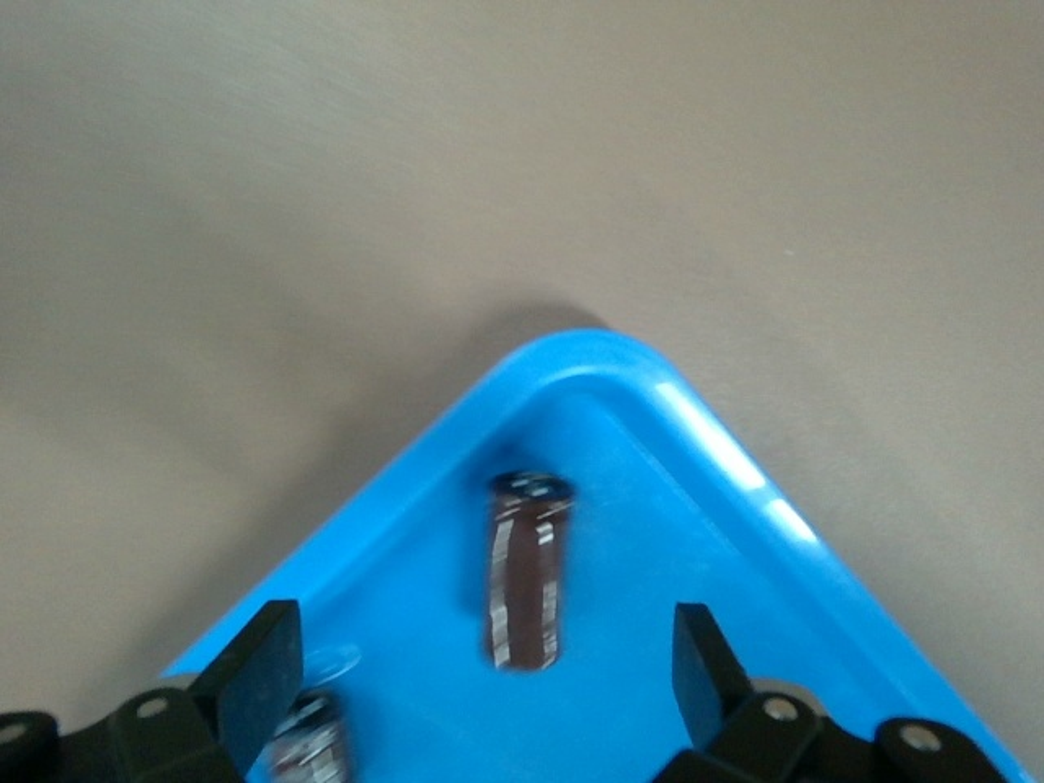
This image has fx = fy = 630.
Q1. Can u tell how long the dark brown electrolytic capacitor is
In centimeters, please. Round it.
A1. 6 cm

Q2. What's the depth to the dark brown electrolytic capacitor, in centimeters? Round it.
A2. 19 cm

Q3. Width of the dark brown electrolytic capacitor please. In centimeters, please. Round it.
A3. 2 cm

